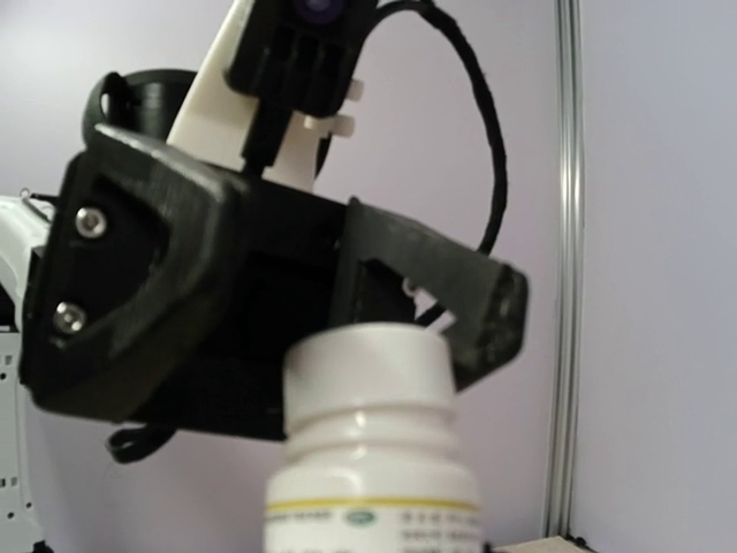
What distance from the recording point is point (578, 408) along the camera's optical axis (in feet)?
3.022

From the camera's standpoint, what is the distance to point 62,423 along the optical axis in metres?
0.683

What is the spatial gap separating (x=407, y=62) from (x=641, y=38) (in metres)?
0.358

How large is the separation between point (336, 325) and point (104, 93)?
0.147 meters

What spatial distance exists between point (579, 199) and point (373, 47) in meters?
0.414

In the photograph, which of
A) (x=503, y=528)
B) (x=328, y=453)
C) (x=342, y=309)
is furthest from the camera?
(x=503, y=528)

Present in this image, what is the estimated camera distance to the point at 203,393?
14.0cm

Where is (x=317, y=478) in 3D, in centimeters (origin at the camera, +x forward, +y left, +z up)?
(7.8, 0.6, -2.7)

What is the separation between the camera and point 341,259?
0.159 metres

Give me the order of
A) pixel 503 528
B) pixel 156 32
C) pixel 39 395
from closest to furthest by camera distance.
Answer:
1. pixel 39 395
2. pixel 156 32
3. pixel 503 528

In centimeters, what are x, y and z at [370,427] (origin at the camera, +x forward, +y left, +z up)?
(8.1, -0.1, -2.1)

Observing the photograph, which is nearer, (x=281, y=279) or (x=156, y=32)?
(x=281, y=279)

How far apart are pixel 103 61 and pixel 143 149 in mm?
724

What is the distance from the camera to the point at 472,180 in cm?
88.5

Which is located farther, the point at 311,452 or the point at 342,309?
the point at 342,309

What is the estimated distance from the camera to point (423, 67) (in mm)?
860

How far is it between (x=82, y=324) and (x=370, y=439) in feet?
0.226

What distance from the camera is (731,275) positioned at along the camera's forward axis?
652mm

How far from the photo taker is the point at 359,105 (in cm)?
82.3

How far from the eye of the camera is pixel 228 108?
0.555 feet

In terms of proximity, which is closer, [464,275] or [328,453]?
[328,453]

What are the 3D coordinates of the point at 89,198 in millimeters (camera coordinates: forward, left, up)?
(115, 57, 16)
